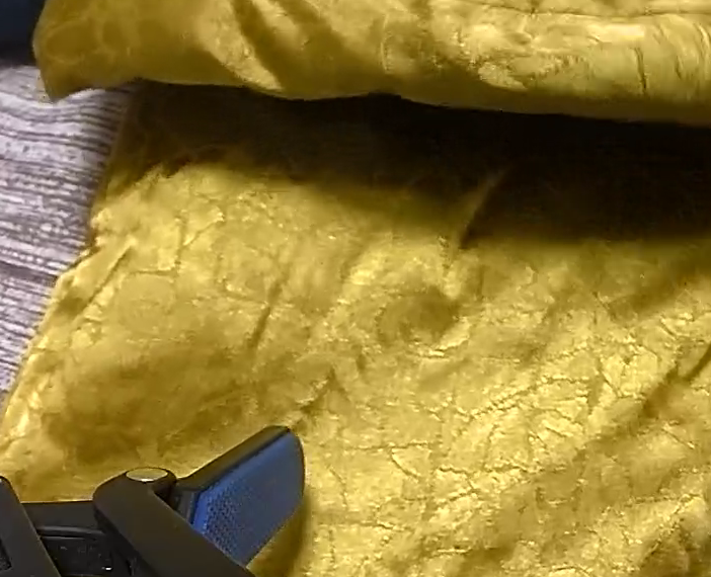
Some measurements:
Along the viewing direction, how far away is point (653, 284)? 18.3 cm
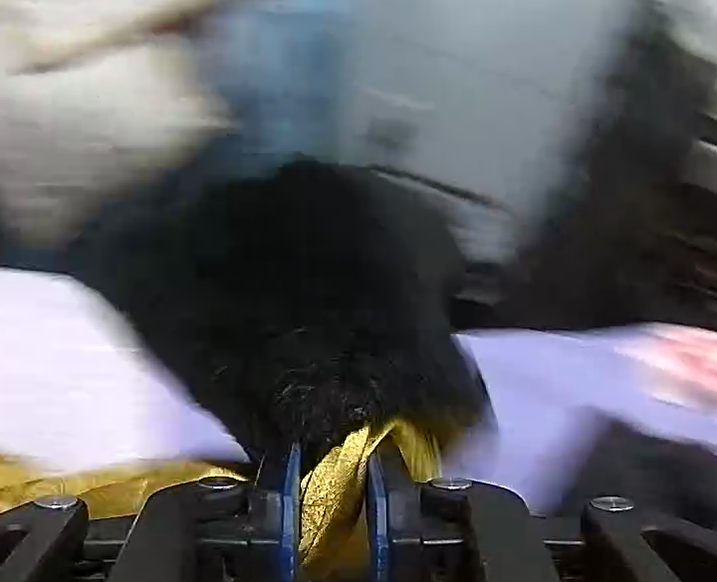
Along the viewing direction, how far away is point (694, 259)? 76.7 cm
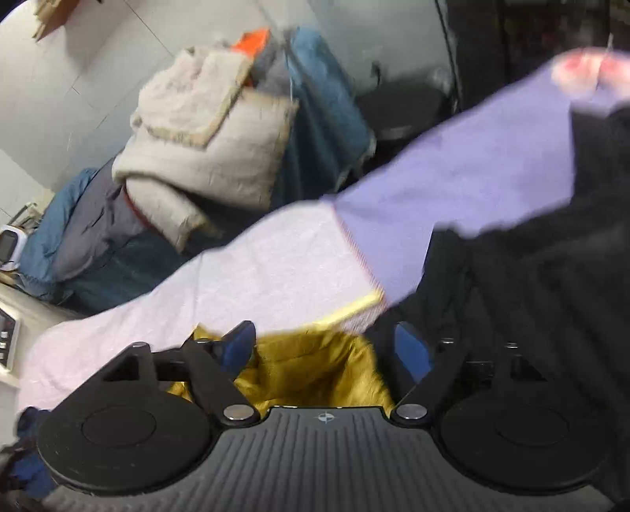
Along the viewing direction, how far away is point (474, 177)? 25.4 cm
